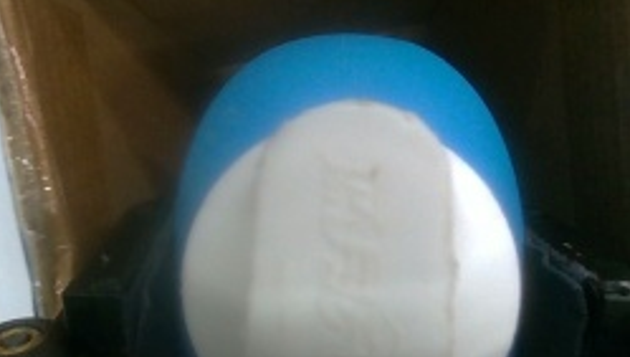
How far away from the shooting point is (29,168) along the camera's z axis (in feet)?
0.276

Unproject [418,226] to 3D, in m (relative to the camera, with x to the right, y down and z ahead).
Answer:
(0.012, 0.006, 0.065)

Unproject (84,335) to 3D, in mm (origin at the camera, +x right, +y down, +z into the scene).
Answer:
(-29, 20, 67)

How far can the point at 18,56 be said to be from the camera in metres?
0.081

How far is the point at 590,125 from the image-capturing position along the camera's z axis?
0.107 metres

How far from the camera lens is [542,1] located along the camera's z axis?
11.8 centimetres

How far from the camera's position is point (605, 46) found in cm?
9.9

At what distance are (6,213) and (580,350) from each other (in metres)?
0.264

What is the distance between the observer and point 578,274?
7.5cm

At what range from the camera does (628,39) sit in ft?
0.304

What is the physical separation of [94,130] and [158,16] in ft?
0.164

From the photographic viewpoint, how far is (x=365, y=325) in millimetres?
64

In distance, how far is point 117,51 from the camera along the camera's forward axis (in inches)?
4.75

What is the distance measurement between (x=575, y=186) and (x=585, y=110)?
0.061ft

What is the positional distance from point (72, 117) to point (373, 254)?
62mm

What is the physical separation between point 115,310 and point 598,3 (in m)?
0.093

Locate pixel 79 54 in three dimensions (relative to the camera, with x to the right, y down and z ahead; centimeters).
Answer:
(-4.4, -2.3, 10.2)
